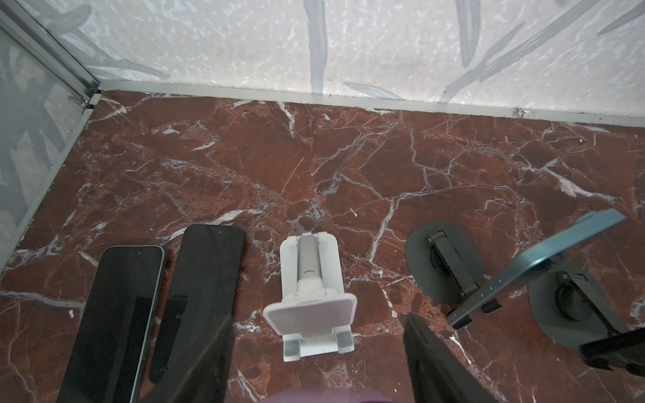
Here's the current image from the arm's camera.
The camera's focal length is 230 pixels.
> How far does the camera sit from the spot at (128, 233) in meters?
0.271 meters
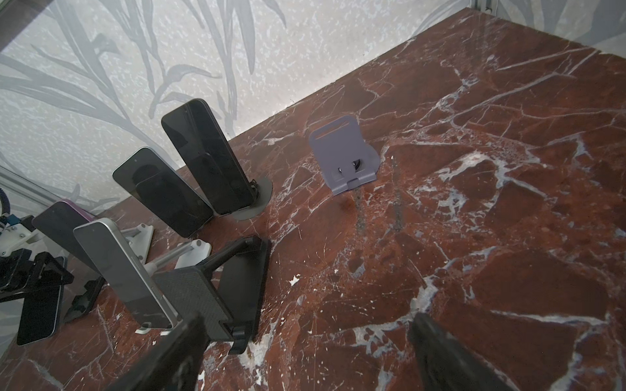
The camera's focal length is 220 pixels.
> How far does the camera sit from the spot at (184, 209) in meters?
0.378 meters
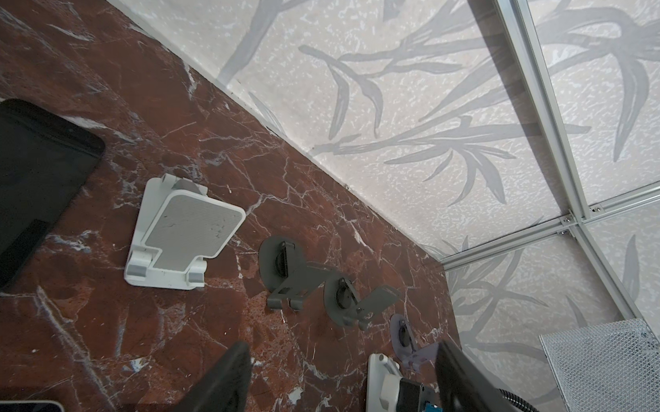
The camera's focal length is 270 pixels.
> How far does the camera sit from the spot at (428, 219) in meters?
0.739 meters
